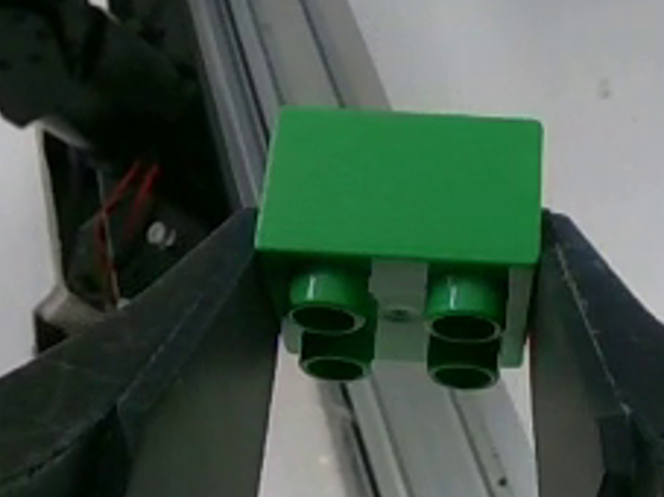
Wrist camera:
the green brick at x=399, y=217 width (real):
31mm
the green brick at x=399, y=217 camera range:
129mm
